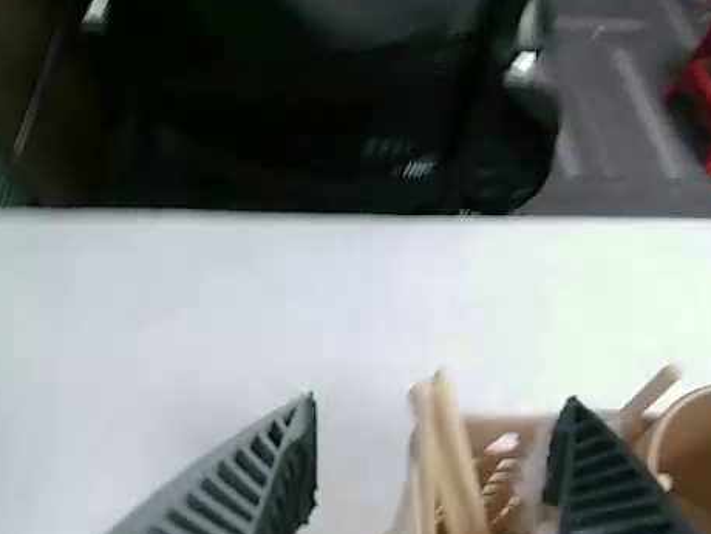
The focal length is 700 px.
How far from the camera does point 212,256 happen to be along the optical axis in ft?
1.574

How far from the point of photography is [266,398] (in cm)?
41.6

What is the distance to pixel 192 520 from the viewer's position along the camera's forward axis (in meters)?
0.093

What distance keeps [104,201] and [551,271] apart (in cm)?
72.0

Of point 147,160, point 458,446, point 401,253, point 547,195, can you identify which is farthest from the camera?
point 547,195

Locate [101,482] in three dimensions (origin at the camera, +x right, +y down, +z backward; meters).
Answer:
(-0.139, 0.117, -0.381)

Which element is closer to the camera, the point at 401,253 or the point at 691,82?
the point at 401,253

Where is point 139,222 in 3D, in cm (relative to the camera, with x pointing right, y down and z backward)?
(-15.2, -3.2, -49.5)

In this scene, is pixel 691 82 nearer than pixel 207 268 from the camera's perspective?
No

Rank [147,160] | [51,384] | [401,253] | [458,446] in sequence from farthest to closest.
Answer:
[147,160] > [401,253] > [51,384] > [458,446]

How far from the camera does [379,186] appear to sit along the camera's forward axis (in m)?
0.913

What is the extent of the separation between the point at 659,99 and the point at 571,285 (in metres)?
1.582

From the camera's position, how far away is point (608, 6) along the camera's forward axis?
211.1 cm

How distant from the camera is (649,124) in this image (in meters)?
1.785

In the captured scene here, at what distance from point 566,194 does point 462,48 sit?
916 mm

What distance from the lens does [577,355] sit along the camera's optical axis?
1.463 ft

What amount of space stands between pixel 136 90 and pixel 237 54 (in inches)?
5.61

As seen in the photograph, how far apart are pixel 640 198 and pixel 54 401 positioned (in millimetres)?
1497

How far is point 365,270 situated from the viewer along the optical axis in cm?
47.9

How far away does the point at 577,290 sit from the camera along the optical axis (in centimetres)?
47.8

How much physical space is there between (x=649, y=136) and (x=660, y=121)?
73mm

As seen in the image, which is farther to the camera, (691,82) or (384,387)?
(691,82)

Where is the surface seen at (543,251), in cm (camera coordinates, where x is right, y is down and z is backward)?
(13.4, -1.1, -49.7)
